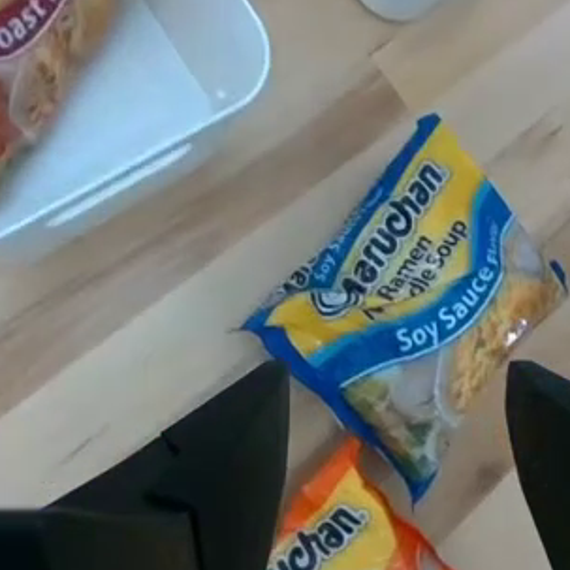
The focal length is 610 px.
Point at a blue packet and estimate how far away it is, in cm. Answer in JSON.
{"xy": [407, 307], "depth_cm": 26.5}
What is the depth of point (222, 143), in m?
0.29
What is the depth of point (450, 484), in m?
0.30
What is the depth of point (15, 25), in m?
0.21
